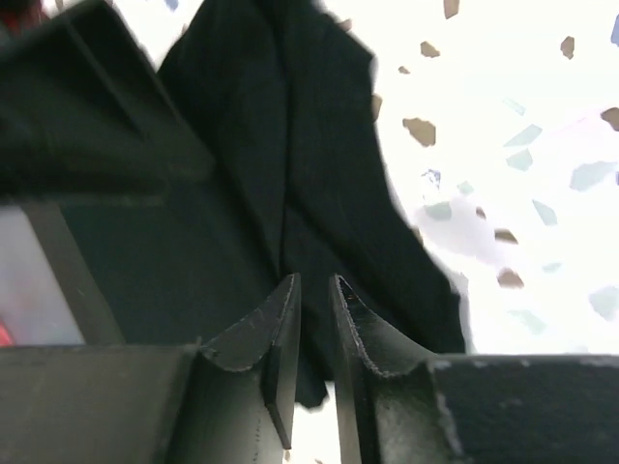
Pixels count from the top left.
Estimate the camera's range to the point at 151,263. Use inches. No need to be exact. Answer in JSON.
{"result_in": 11}
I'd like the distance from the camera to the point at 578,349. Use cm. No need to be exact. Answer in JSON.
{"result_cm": 17}
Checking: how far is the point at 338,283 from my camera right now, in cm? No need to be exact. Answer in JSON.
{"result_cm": 13}
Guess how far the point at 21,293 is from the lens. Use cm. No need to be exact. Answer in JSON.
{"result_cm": 53}
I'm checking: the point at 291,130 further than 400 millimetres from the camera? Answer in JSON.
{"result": false}
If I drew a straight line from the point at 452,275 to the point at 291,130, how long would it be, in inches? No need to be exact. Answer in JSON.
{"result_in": 5}
